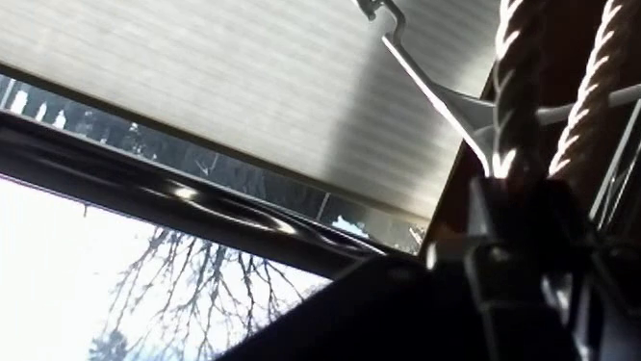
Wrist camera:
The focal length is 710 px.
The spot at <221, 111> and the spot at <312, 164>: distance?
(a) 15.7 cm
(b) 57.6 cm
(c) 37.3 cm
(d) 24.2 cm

a

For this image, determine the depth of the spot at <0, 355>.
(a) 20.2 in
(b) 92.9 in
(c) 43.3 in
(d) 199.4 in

c

